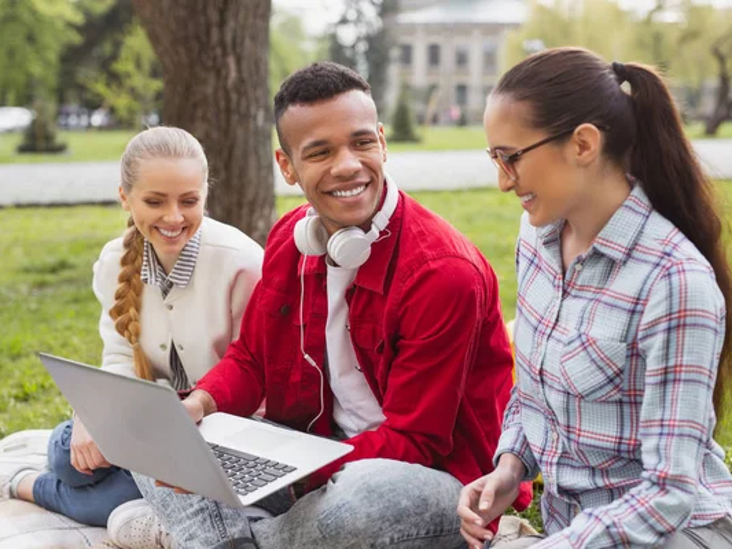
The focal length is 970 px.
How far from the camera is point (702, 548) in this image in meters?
2.05

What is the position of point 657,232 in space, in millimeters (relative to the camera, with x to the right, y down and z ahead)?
(624, -90, 2072)

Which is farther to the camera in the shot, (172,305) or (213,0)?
(213,0)

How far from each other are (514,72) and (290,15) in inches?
2541

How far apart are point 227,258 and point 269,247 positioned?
236mm

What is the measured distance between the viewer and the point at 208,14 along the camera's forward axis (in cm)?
500

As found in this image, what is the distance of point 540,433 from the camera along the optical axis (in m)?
2.36

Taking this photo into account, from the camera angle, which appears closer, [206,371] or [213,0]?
[206,371]

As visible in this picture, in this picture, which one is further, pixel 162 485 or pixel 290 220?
pixel 290 220

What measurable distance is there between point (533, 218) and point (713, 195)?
1.28 ft

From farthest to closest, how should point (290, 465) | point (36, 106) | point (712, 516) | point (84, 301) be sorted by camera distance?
point (36, 106) → point (84, 301) → point (290, 465) → point (712, 516)

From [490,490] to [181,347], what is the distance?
1.41m

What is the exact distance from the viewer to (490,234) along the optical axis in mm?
9249

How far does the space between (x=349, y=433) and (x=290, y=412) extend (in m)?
0.21

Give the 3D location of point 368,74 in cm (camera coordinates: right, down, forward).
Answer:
(14, -997, 4828)

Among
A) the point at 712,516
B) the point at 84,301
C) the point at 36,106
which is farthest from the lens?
the point at 36,106

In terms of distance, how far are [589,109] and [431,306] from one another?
2.37 ft

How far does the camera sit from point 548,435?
7.66 ft

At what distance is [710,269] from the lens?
2001 millimetres

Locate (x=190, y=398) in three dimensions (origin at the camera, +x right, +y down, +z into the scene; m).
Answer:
(-0.52, 0.37, 2.85)

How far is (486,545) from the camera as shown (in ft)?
8.07

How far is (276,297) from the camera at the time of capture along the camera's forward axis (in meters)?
2.92

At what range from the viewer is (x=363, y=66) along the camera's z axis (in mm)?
48375
